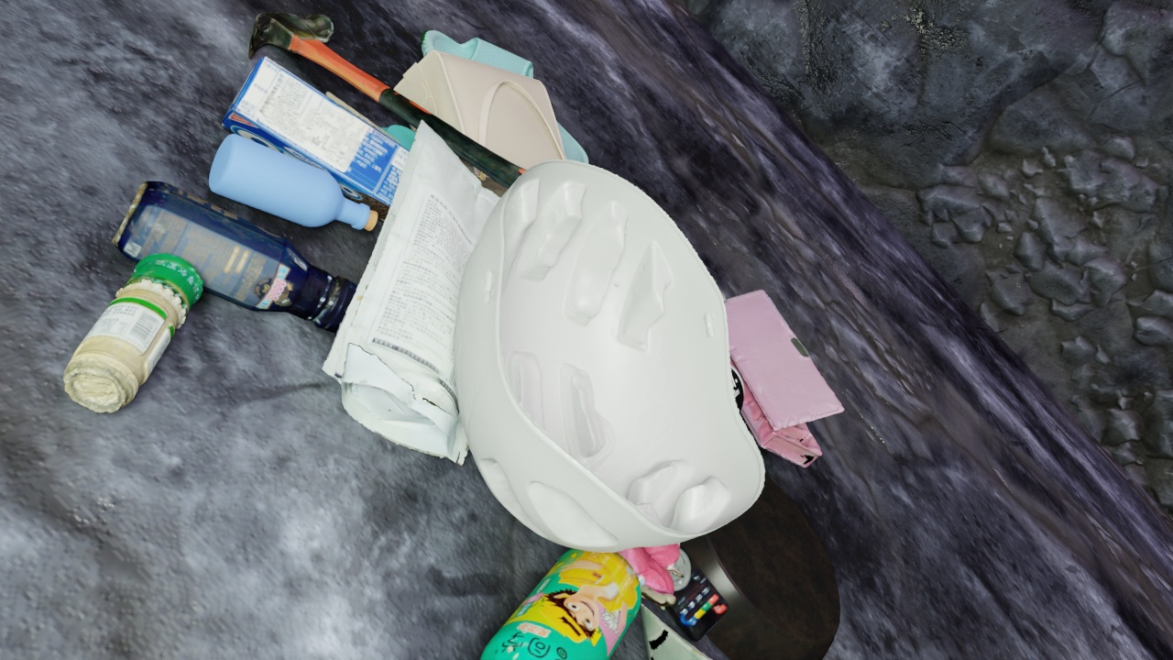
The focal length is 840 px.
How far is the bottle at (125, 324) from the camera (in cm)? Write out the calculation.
Opposite edges: (186, 260), (82, 406)
True size ≈ 10.6 cm
Size in pixels = √((186 − 82)² + (406 − 260)²) = 179 px
Depth = focal length × true size / size in pixels = 840 × 10.6 / 179 = 49.7 cm
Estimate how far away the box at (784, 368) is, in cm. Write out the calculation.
Opposite edges: (725, 305), (821, 456)
True size ≈ 21.2 cm
Size in pixels = √((821 − 725)² + (456 − 305)²) = 179 px
Depth = focal length × true size / size in pixels = 840 × 21.2 / 179 = 99.5 cm
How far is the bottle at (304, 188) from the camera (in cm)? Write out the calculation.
Opposite edges: (214, 159), (377, 222)
True size ≈ 14.1 cm
Size in pixels = √((377 − 214)² + (222 − 159)²) = 175 px
Depth = focal length × true size / size in pixels = 840 × 14.1 / 175 = 67.7 cm
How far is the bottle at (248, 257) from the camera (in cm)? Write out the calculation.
Opposite edges: (128, 209), (346, 311)
True size ≈ 16.6 cm
Size in pixels = √((346 − 128)² + (311 − 209)²) = 241 px
Depth = focal length × true size / size in pixels = 840 × 16.6 / 241 = 57.9 cm
